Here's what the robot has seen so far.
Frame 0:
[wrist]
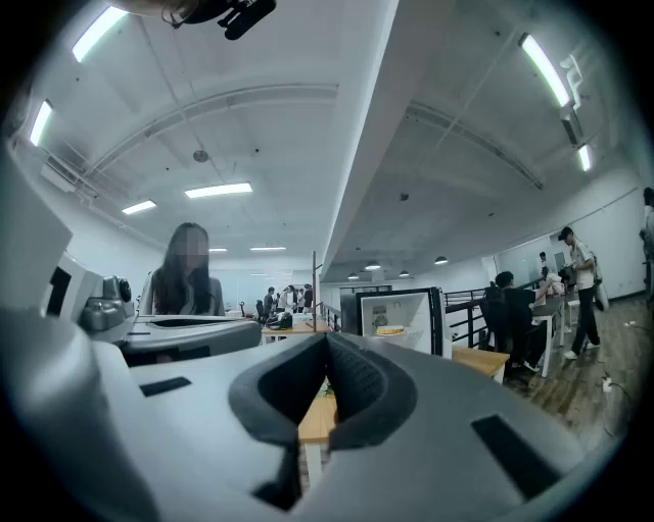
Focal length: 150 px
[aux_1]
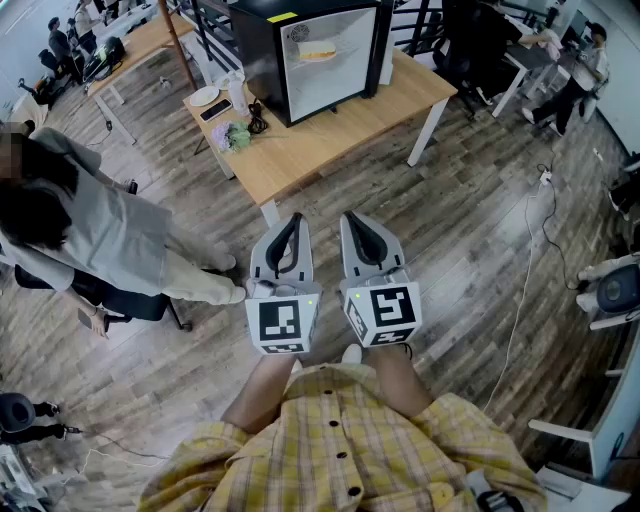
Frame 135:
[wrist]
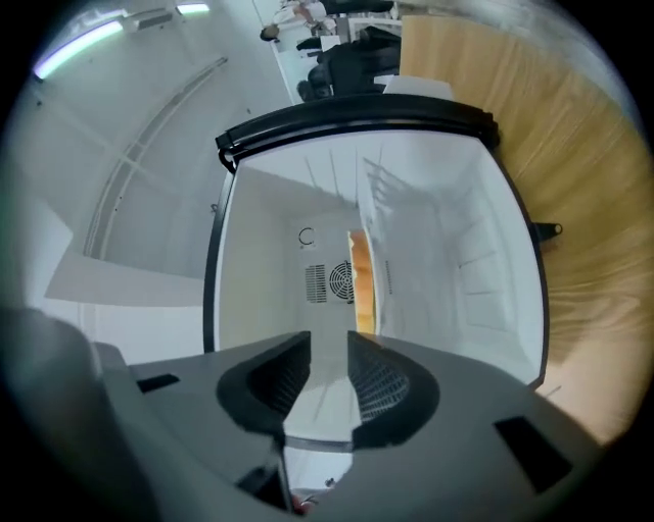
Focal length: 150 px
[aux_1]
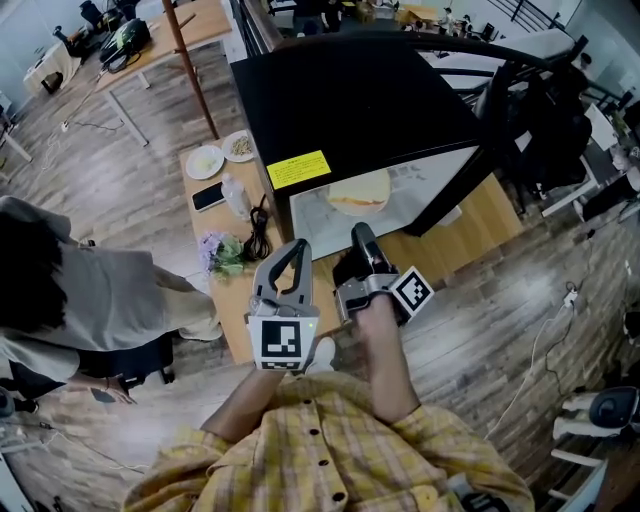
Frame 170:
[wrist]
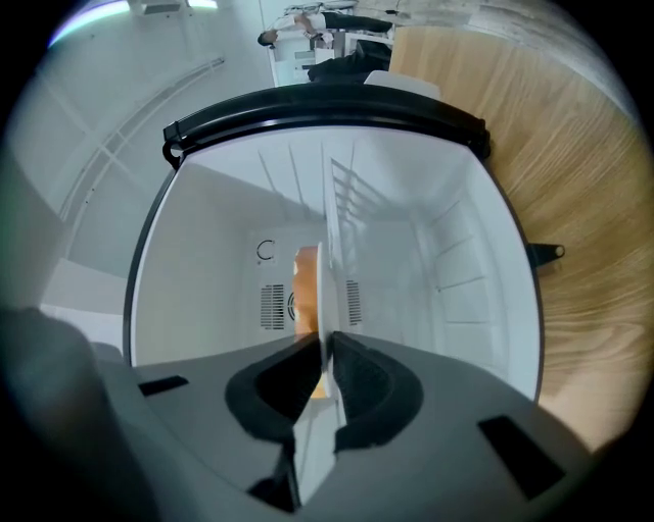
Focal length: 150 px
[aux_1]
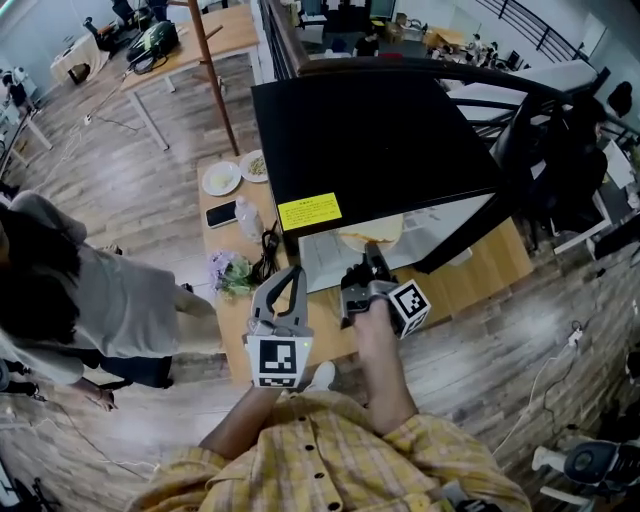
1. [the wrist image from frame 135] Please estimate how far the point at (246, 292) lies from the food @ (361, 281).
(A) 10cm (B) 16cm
(B) 16cm
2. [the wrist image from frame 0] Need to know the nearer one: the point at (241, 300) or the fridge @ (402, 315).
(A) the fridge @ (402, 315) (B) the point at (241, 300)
(A) the fridge @ (402, 315)
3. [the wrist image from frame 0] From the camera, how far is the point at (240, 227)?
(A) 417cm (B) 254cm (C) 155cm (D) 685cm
(A) 417cm
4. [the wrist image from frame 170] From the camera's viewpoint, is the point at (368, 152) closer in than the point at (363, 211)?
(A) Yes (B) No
(A) Yes
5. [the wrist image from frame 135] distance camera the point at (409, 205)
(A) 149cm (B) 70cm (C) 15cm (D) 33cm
(D) 33cm
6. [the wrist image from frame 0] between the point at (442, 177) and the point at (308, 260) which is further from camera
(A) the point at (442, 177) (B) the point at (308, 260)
(B) the point at (308, 260)
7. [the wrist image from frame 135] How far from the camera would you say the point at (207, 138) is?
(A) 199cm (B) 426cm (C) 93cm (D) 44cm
(A) 199cm
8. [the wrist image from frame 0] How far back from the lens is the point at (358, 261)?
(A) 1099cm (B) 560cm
(B) 560cm
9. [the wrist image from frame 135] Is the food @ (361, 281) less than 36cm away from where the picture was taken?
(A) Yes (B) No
(A) Yes
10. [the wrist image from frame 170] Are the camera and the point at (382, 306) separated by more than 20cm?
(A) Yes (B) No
(A) Yes
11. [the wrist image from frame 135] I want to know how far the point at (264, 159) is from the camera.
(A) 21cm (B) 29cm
(A) 21cm
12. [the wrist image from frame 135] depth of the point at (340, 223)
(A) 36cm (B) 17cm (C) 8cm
(A) 36cm
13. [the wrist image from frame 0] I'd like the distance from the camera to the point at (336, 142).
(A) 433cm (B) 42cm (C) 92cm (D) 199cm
(D) 199cm
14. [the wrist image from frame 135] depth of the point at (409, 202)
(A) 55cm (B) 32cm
(B) 32cm
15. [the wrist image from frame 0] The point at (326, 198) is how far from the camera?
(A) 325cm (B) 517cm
(A) 325cm
